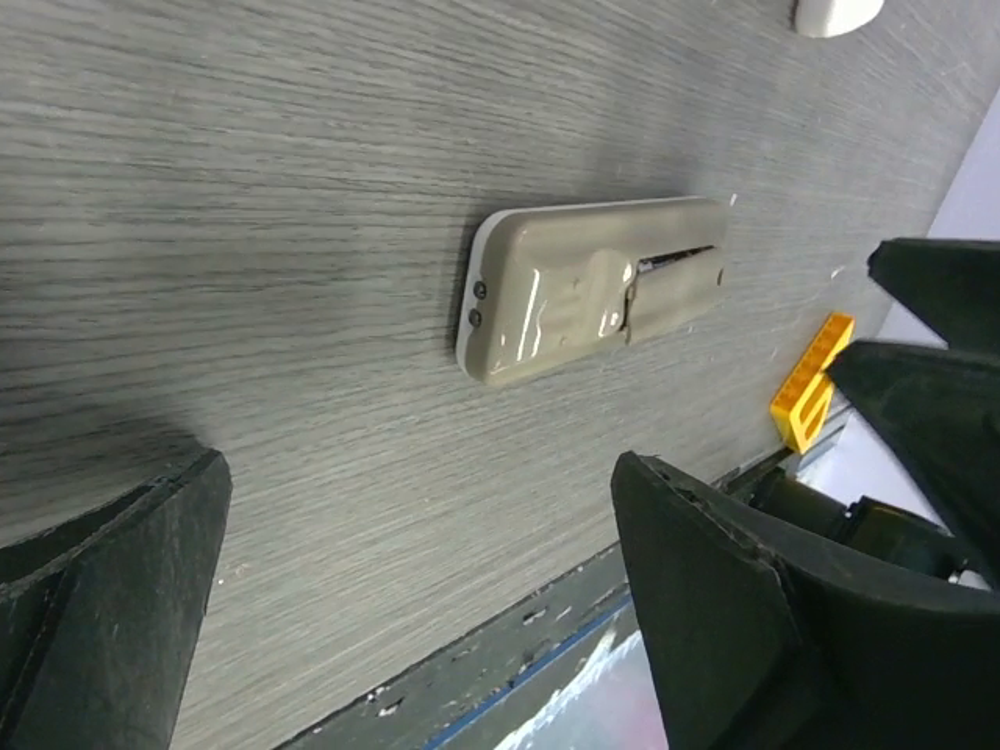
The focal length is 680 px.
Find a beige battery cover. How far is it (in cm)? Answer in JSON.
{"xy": [592, 274], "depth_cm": 19.3}
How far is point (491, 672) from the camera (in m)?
0.323
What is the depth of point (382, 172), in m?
0.152
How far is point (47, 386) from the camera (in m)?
0.119
